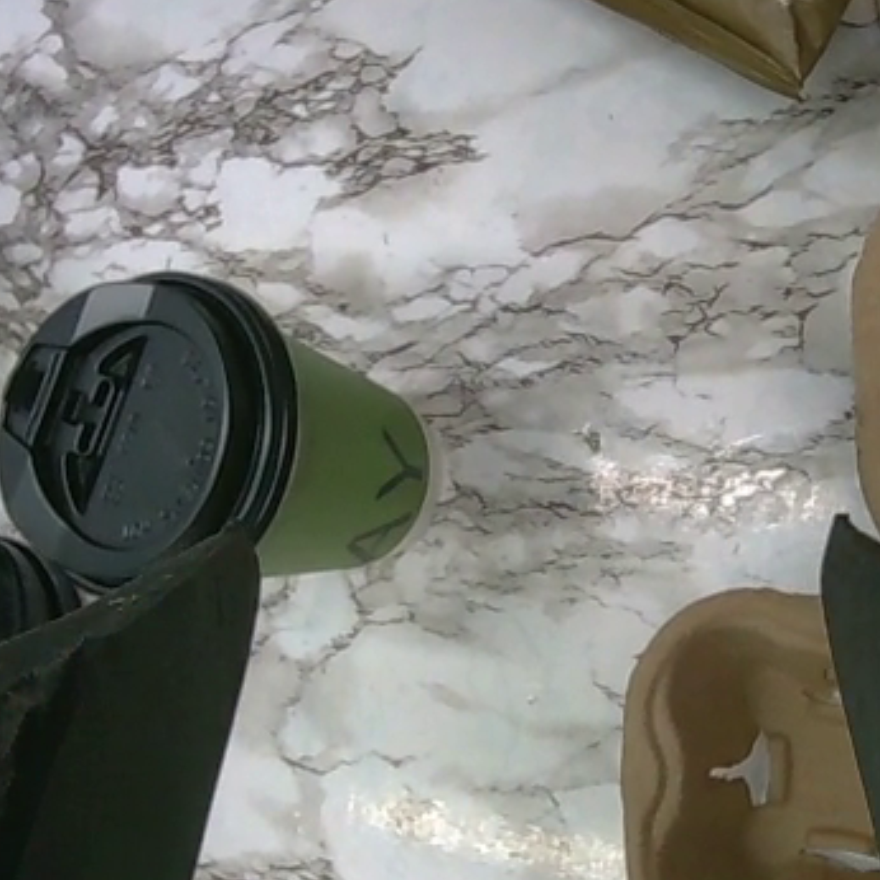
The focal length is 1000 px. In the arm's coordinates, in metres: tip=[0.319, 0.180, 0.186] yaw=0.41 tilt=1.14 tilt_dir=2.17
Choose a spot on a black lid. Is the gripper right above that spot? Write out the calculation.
Black lid: pixel (148, 426)
Where the gripper would land: (742, 606)
Gap right in the picture ≈ -0.134 m
Gap up in the picture ≈ 0.046 m
Picture right, in the arm's axes = (cos(yaw), sin(yaw)) = (cos(0.41), sin(0.41)) = (0.917, 0.399)
Picture up, in the arm's axes = (-sin(yaw), cos(yaw)) = (-0.399, 0.917)
Move = gap right × picture right + gap up × picture up = -0.134 × (0.917, 0.399) + 0.046 × (-0.399, 0.917) = (-0.141, -0.011) m
Goal = tip + move = (0.319, 0.180) + (-0.141, -0.011) = (0.178, 0.169) m
Distance to move = √((-0.141)² + (-0.011)²) = 0.141 m
Lined up (within 0.02 m)? 0.141 ≥ 0.02, so no
